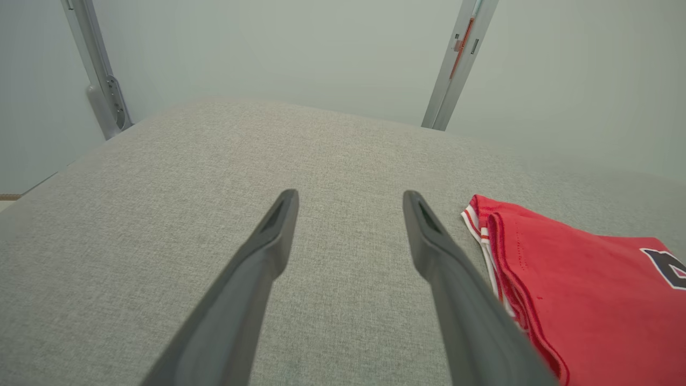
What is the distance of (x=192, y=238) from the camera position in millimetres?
216

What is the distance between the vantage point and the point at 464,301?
6.4 centimetres

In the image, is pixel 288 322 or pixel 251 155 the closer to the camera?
pixel 288 322

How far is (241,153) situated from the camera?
0.313 meters

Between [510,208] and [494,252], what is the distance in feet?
0.183

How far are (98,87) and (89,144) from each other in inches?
6.44

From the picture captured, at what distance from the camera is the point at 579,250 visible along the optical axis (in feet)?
0.722

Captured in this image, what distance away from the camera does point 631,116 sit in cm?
68.2

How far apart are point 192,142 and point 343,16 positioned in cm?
51.3

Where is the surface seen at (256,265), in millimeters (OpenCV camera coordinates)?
(-23, 20, 72)

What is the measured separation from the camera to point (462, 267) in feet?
0.232

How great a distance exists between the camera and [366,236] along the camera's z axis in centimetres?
23.8

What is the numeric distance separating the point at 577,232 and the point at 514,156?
0.692 ft

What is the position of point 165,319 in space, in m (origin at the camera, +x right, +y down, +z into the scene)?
(-0.118, 0.084, 0.172)

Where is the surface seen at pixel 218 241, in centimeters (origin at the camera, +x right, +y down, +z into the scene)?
(-10.3, 4.0, 21.7)

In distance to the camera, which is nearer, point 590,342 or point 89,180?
point 590,342

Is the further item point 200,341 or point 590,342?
point 590,342

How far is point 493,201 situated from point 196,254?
0.909ft

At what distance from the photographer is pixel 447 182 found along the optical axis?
1.046ft

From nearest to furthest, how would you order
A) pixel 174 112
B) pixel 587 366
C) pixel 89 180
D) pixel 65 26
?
1. pixel 587 366
2. pixel 89 180
3. pixel 174 112
4. pixel 65 26

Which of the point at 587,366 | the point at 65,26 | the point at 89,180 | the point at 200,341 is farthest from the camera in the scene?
the point at 65,26

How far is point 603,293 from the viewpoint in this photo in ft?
0.638

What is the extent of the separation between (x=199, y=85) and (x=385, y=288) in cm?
83.6
